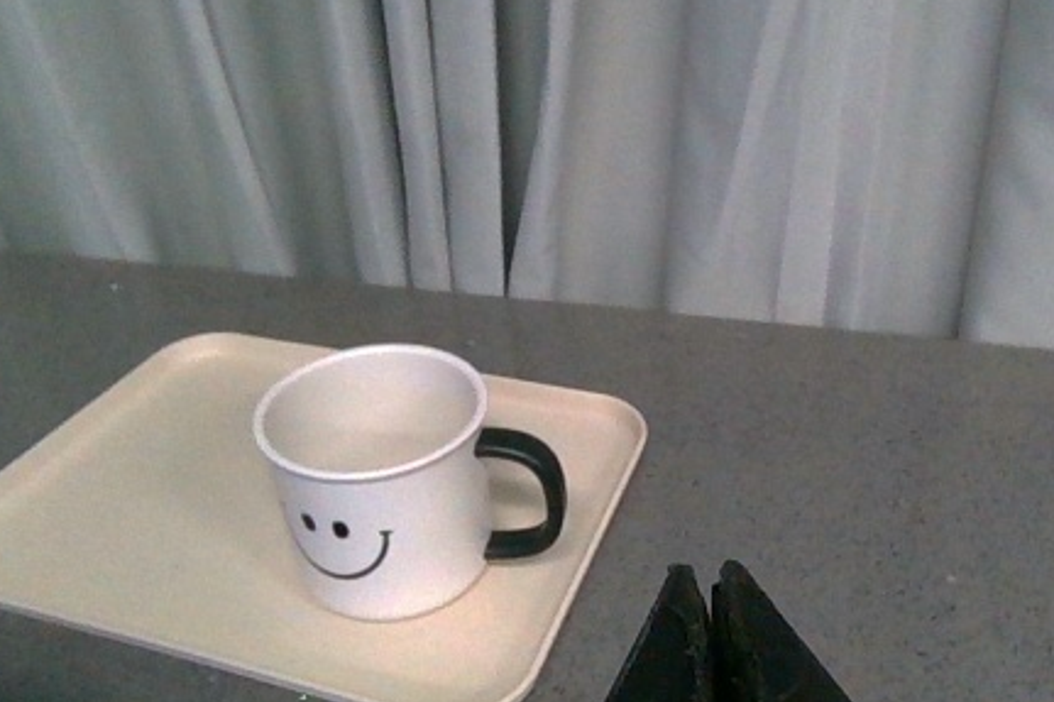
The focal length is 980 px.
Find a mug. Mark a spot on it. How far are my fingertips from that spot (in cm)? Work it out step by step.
Where the fingertips would meet: at (705, 592), depth ≈ 10.0 cm
Mug: at (375, 436), depth ≈ 44.3 cm
Forward = object depth − fingertip depth = 44.3 − 10.0 = 34.3 cm
Right of the fingertips ≈ -12.3 cm
Down from the fingertips ≈ 0.6 cm
Distance = √(forward² + right² + down²) = √(34.3² + (-12.3)² + 0.6²) = 36.4 cm
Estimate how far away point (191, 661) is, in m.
0.397
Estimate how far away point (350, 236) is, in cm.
68.4
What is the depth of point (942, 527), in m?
0.469
